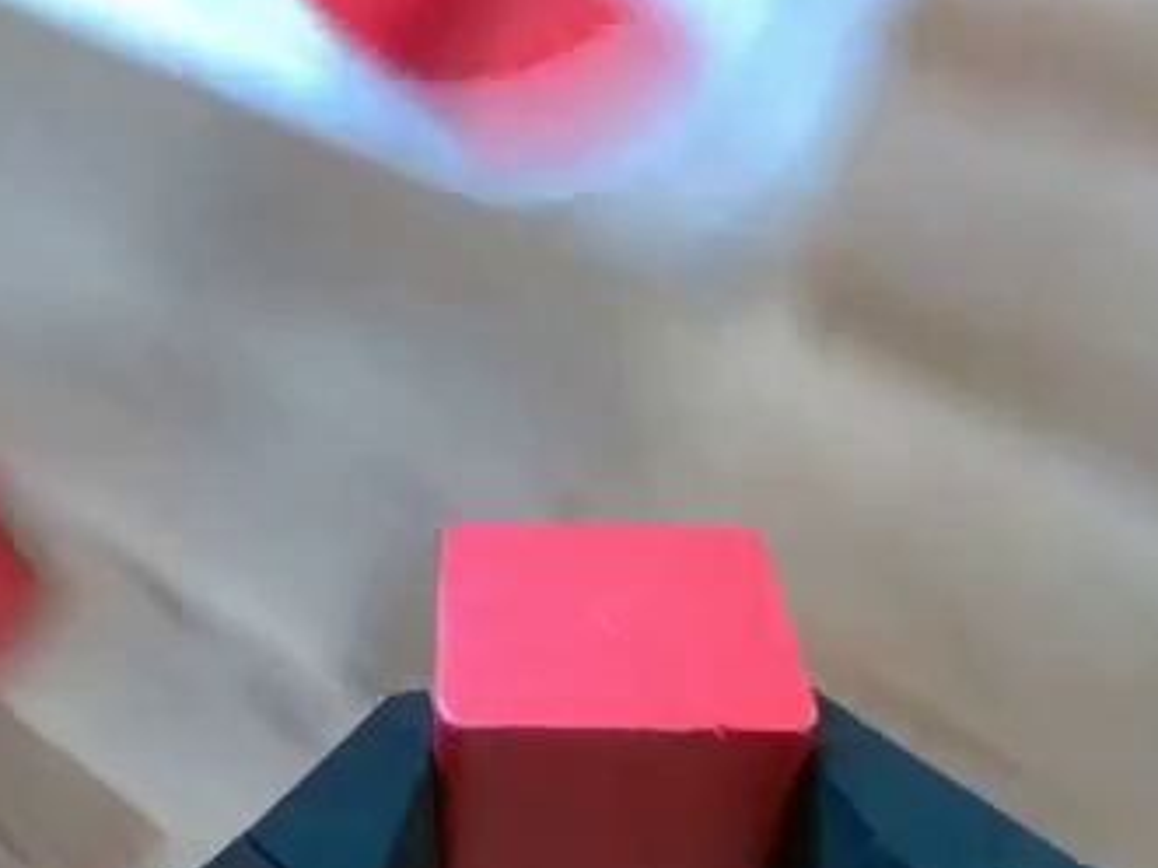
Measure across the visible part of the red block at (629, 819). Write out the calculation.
Actual size ≈ 2.7 cm
Edges: (442, 819), (781, 819)
Size in pixels = 781 − 442 = 339 px
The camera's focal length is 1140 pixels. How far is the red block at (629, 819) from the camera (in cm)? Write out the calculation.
Depth = focal length × actual size ÷ size in pixels = 1140 × 2.7 ÷ 339 = 9.1 cm
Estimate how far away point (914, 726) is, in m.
0.176
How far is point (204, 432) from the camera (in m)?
0.228
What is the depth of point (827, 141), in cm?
18.1
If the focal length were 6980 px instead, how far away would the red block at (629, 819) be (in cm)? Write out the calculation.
Depth = focal length × actual size ÷ size in pixels = 6980 × 2.7 ÷ 339 = 55.6 cm
